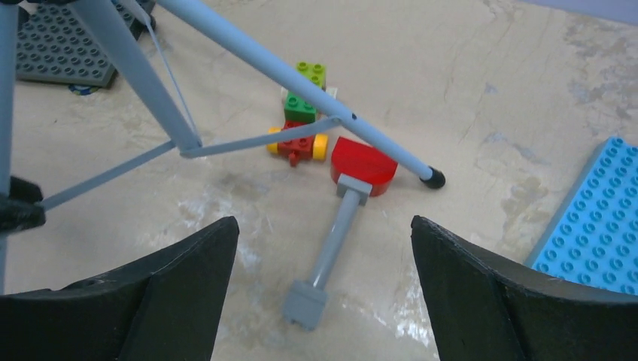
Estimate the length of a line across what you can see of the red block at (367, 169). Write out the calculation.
True size ≈ 6.1 cm
Edge pixels: (332, 156), (391, 179)
Apparent size = √((391 - 332)² + (179 - 156)²) = 63 px
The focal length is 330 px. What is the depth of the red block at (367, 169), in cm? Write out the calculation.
Distance from the camera = focal length × true size / apparent size = 330 × 6.1 / 63 = 32.0 cm
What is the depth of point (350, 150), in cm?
31.9
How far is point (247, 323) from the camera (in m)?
0.282
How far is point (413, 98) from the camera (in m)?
0.386
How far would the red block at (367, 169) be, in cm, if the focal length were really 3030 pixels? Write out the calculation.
Distance from the camera = focal length × true size / apparent size = 3030 × 6.1 / 63 = 293.4 cm
